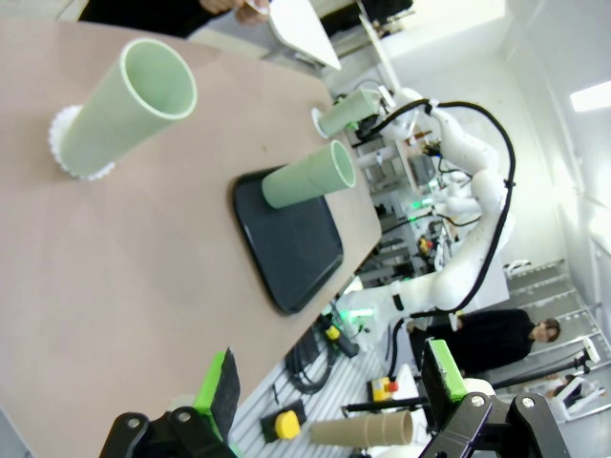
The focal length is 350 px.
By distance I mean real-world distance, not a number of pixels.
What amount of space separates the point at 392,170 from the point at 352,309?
203.6cm

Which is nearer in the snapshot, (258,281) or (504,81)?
(258,281)

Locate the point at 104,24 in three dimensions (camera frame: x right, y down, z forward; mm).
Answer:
(-457, -479, 595)

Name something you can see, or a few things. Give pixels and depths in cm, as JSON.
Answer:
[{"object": "black tray", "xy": [291, 243], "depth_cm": 68.6}, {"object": "white scalloped coaster", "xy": [60, 127], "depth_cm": 32.0}]

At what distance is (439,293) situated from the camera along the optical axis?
96.7 centimetres

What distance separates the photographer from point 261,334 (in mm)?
531

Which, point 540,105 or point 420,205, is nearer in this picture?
point 420,205

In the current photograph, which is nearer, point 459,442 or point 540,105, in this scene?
point 459,442

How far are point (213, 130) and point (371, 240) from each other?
679mm

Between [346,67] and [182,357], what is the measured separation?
3.878 metres

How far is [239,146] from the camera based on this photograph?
62.5cm

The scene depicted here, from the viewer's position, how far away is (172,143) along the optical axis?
478 mm

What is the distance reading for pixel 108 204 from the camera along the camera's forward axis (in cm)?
36.2

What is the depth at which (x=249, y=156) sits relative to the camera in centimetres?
64.4

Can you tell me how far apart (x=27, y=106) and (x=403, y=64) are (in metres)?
4.150

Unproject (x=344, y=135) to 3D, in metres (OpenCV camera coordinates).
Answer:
(0.136, -0.340, 1.170)

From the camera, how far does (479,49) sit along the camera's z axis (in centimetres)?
373.3

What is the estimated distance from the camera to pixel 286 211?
0.701m
